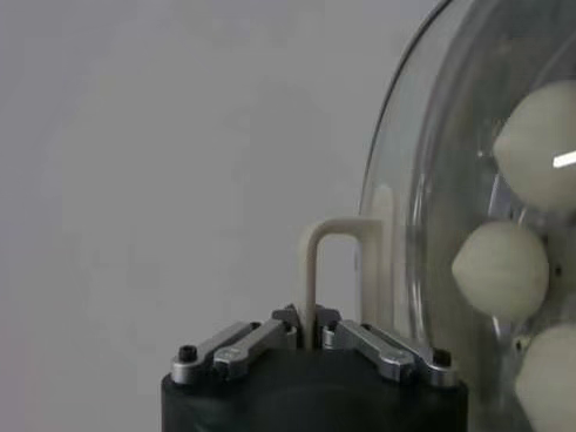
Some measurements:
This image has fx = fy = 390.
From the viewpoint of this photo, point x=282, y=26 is fifty-nine centimetres away.
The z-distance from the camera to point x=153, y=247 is fifty-three centimetres.
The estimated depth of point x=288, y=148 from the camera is fifty-six centimetres.
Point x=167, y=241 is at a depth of fifty-three centimetres.
